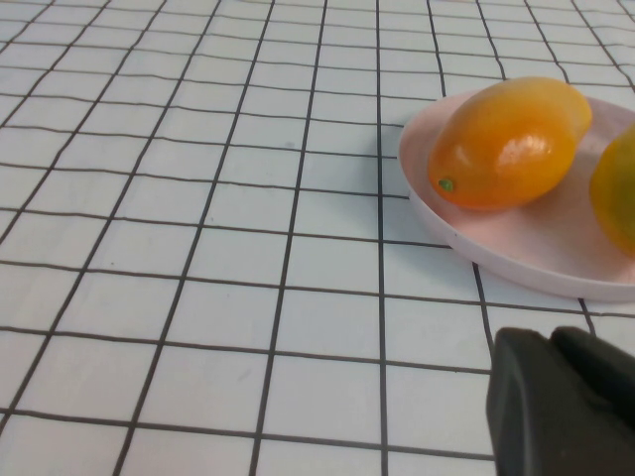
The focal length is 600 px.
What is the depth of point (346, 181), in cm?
35.5
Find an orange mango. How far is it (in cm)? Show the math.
Pixel: (512, 145)
Opposite edges: (452, 115), (567, 172)
Size in pixels = √((567 - 452)² + (172 - 115)²) = 128 px
Real size ≈ 6.6 cm
Distance = focal length × real size / size in pixels = 600 × 6.6 / 128 = 30.9 cm
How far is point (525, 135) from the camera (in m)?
0.296
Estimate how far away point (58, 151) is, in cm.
37.2
